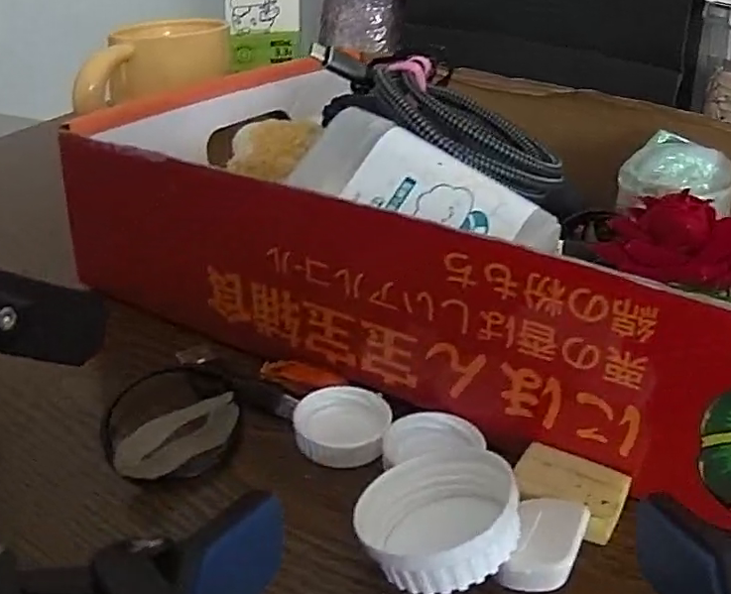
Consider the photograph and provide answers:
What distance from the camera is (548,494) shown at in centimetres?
18.9

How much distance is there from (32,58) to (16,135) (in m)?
0.702

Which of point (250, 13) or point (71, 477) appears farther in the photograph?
point (250, 13)

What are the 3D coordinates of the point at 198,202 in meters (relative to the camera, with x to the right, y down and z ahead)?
(-0.057, -0.032, 0.244)

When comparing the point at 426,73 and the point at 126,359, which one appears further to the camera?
the point at 426,73

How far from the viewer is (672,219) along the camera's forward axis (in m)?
0.248

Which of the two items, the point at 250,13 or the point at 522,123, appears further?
the point at 250,13

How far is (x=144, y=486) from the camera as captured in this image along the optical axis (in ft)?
0.680

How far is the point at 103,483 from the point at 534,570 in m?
0.127

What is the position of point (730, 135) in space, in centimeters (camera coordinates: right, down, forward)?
(18.7, -8.7, 34.4)

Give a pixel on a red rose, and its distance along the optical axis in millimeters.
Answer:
[679, 241], 245 millimeters

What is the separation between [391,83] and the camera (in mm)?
278

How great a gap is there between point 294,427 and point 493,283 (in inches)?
2.94

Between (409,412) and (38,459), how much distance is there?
121 mm

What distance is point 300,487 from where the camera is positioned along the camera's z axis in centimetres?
21.0

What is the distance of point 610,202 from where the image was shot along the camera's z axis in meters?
0.396

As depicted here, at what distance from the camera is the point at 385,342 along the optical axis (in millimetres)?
226

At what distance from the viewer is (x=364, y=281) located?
219 millimetres

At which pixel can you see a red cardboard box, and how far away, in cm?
(463,310), 20.4 cm
